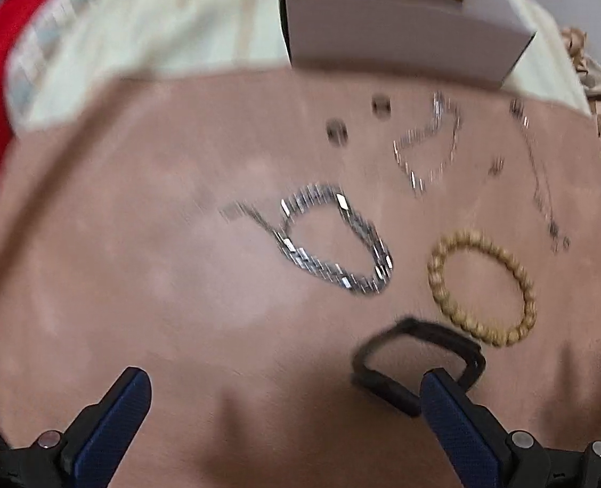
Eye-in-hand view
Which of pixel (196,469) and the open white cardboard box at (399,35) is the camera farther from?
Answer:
The open white cardboard box at (399,35) is the more distant one.
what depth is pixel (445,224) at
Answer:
Pixel (445,224) sits about 193mm away.
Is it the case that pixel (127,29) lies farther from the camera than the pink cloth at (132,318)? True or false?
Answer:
true
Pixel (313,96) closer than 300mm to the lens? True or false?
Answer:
true
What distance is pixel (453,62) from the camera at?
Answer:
It's roughly 206mm from the lens.
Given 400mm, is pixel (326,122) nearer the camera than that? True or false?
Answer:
true
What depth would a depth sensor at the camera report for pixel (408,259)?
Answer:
I'd say 188mm.
